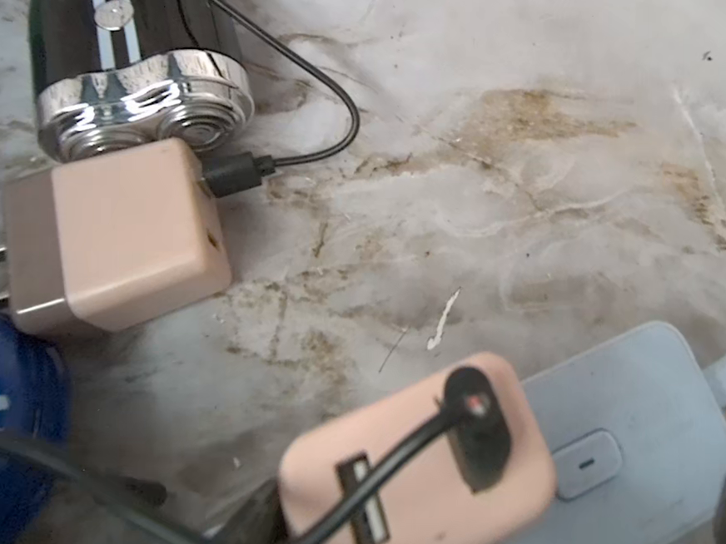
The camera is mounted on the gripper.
**Question:** what depth is the surface at (76, 422) at
Give it in centimetres. Digits only.
**Answer:** 18.1

**Question:** Is the surface at (460, 261) out past 30 centimeters from the camera?
**Answer:** No

**Question:** Report the depth value at the surface at (161, 140). Give it in centimetres. Digits only.
**Answer:** 17.4

**Question:** Is the surface at (387, 350) nearer to the point the photo was taken from than the surface at (230, 539)?
**Answer:** No

**Question:** how far away is the surface at (459, 111) from the surface at (161, 140)
Give it in centimetres. Digits only.
**Answer:** 9.1

**Question:** Tell me the distance from the viewpoint to the surface at (412, 135). Give it in centimetres. Digits only.
**Answer:** 19.0

